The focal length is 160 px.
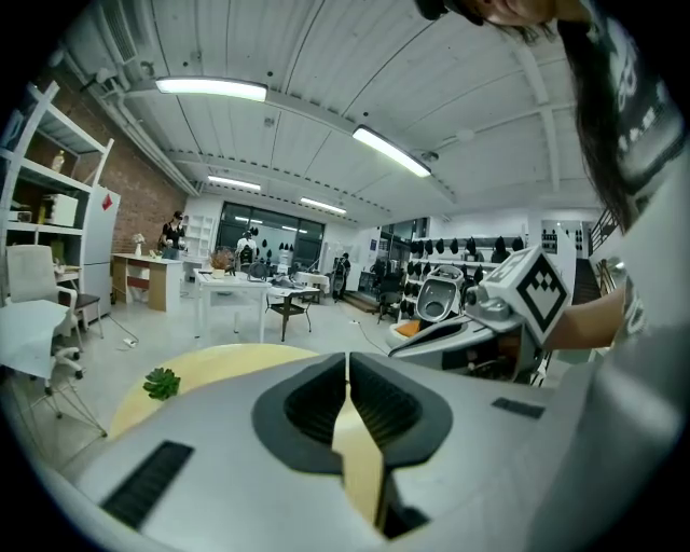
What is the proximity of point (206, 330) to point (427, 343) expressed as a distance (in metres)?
1.515

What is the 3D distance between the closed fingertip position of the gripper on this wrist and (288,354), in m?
0.486

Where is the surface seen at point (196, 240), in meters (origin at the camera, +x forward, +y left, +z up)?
(3.392, 4.025, 0.893)

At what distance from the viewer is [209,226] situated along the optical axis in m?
3.524

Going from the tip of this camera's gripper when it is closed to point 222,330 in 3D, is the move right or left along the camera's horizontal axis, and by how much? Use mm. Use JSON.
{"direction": "left", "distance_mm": 1605}

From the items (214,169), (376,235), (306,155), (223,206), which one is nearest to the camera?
(306,155)

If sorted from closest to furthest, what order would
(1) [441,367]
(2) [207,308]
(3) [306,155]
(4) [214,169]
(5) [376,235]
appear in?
1. (1) [441,367]
2. (2) [207,308]
3. (3) [306,155]
4. (4) [214,169]
5. (5) [376,235]

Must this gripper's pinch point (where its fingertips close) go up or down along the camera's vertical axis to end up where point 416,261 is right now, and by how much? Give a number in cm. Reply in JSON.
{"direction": "up", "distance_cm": 29.9}

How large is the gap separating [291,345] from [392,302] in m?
2.488

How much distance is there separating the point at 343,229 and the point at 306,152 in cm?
294.3

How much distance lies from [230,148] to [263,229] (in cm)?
241.7

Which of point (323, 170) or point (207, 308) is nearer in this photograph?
point (207, 308)

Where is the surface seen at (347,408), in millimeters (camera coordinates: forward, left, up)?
(312, -3, -311)

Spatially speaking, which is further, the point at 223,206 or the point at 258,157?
the point at 223,206

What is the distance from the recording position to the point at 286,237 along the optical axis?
15.129 ft

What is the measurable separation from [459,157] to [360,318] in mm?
3428

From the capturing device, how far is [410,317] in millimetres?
3086

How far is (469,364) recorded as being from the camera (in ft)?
0.367

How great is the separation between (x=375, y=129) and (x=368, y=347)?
296.5cm

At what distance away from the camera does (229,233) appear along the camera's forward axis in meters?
3.883

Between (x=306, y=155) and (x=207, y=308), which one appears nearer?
(x=207, y=308)

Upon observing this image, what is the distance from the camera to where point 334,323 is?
289.2 cm

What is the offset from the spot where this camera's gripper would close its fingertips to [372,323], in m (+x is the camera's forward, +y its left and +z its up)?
(3.163, -0.535, -0.991)

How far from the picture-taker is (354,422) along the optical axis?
0.897ft

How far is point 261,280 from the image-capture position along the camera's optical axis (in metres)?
1.415

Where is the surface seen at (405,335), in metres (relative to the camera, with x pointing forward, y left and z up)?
(2.170, -0.855, -0.891)

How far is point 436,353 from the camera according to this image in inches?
5.04
